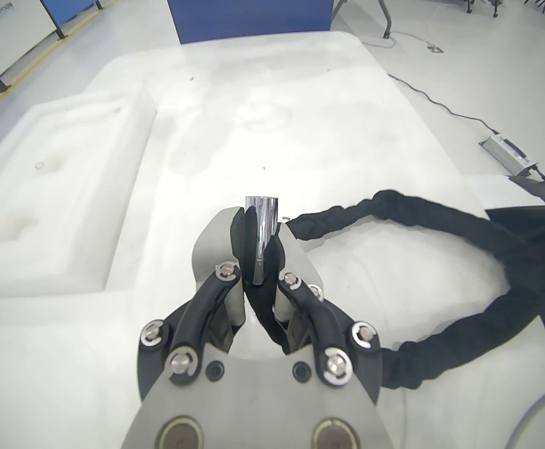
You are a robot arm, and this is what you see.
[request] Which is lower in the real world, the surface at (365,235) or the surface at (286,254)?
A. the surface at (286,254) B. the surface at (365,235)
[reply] B
